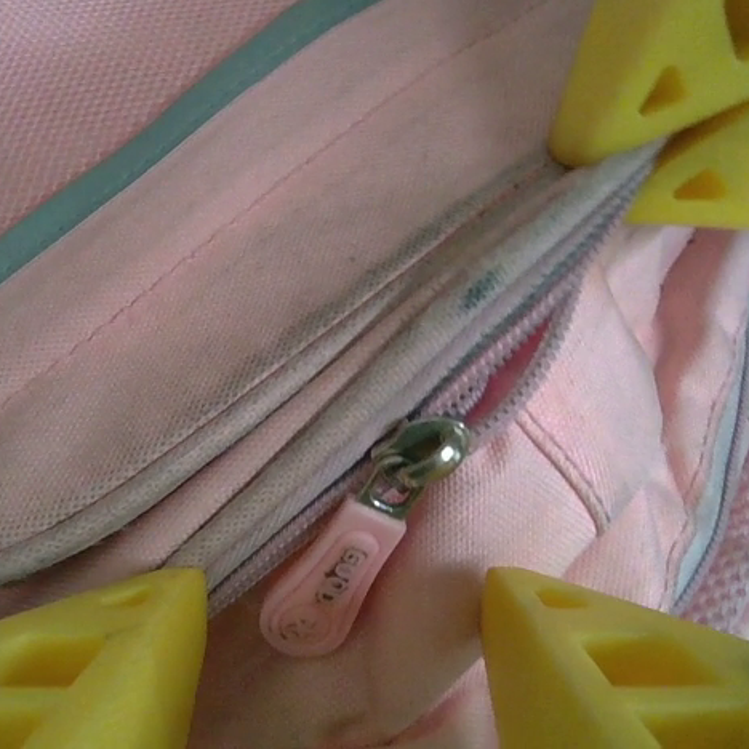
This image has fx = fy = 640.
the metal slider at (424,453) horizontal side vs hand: right
